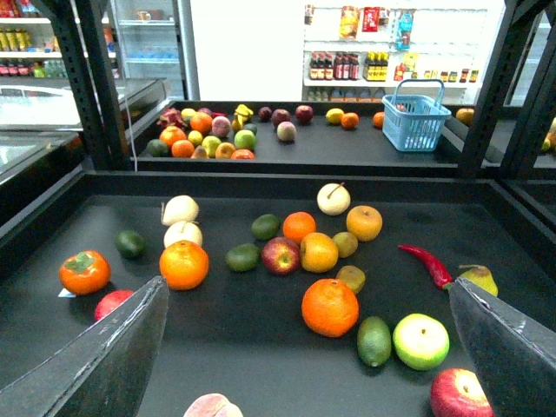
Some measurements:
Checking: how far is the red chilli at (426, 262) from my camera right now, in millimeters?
746 mm

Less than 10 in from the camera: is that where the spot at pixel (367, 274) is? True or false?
false

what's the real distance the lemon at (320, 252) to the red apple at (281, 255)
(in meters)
0.080 m

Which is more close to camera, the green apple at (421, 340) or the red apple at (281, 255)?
the green apple

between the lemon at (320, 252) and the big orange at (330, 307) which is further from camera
the lemon

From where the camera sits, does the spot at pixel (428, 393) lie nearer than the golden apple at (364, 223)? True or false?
true

